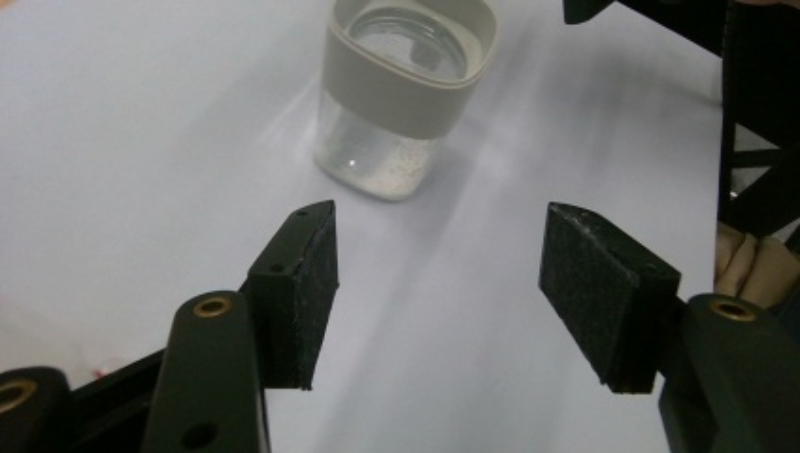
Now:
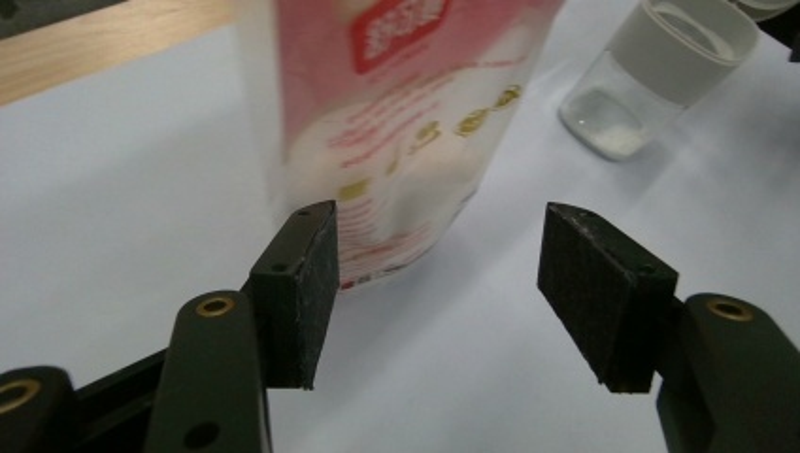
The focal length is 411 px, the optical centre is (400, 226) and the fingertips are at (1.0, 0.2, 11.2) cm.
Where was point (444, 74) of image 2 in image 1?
out of view
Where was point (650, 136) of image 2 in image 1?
[422, 171]
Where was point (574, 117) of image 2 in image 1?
[331, 163]
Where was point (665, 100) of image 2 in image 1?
[411, 140]
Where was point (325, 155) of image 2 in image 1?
out of view
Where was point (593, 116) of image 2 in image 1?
[356, 156]
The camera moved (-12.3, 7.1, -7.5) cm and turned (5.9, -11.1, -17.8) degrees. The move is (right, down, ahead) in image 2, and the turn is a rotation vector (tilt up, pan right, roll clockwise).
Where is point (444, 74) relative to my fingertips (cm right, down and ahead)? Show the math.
Match in image 1: out of view, so can't triangulate
Depth ≈ 12.1 cm
Right of the camera = (x - centre x) · depth / focal length = (444 - 400) · 12.1 / 411 = 1.3 cm
Down from the camera = (y - centre y) · depth / focal length = (74 - 226) · 12.1 / 411 = -4.5 cm
Offset = (right, down, depth) - fingertips = (1.3, -4.5, 12.1) - (1.0, 0.2, 11.2) = (0.3, -4.7, 0.9) cm
Would closing now pinch that exact spot? no
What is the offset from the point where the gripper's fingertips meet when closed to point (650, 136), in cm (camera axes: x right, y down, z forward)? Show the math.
Match in image 1: (422, 171)
Lens distortion: small
Corrected for the turn = (422, 171) rotated by (-5.9, 11.1, 17.8) degrees = (512, 234)
Disparity in x = 512 - 650 = -138 px
Pixels from centre = 512 - 400 = 112 px
Depth = (focal length · move right - pixels from centre · move ahead) / disparity = (411 · (-12.3) - 112 · (-7.5)) / (-138) = (-5055.3 - (-840)) / (-138) = -4215.3 / (-138) = 30.5 cm
Right of the camera ≈ 18.7 cm
Down from the camera ≈ -6.8 cm
Offset = (right, down, depth) - fingertips = (18.7, -6.8, 30.5) - (1.0, 0.2, 11.2) = (17.7, -7.0, 19.3) cm
Would closing now pinch that exact spot? no
